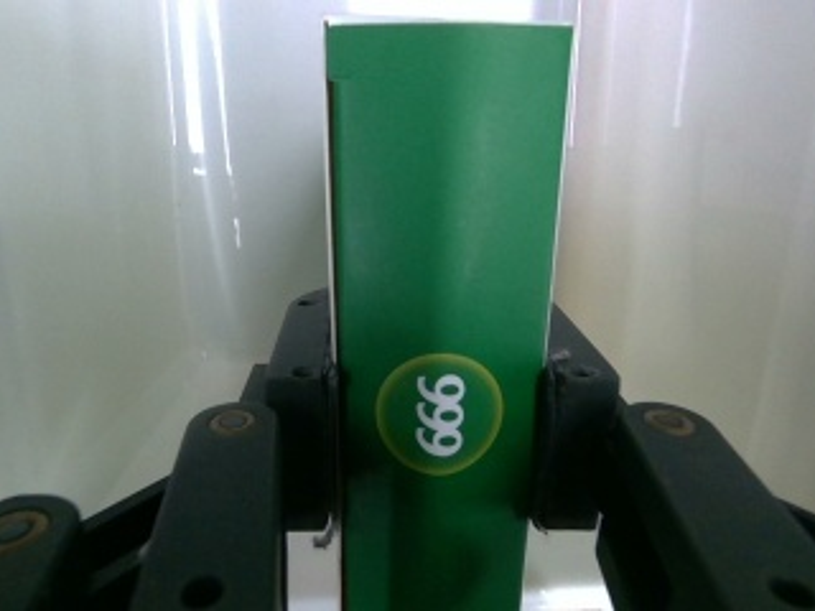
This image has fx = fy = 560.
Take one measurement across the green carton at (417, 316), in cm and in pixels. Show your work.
True size ~ 2.9 cm
Edges: (334, 316), (546, 316)
Apparent size = 546 - 334 = 212 px
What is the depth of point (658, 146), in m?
0.213
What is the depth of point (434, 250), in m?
0.073
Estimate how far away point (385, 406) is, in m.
0.079
